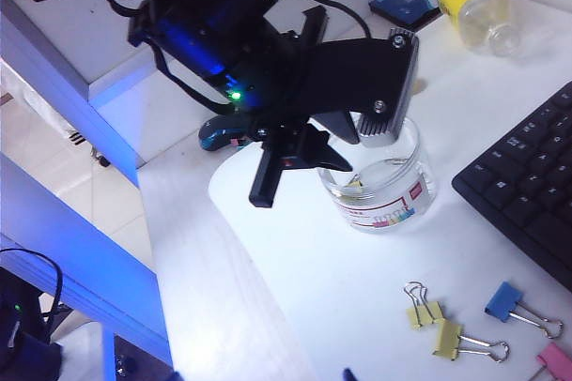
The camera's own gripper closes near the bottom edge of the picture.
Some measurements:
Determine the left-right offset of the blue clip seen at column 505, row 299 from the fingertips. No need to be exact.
Just about 0.15 metres right.

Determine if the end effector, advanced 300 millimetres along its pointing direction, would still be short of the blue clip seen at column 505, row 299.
no

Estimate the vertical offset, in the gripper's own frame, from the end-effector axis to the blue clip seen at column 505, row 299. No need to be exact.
You'd move 0.14 metres down.

